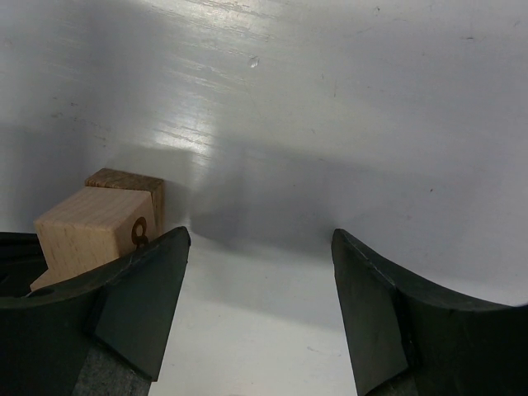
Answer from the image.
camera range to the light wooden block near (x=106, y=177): 14.1 cm
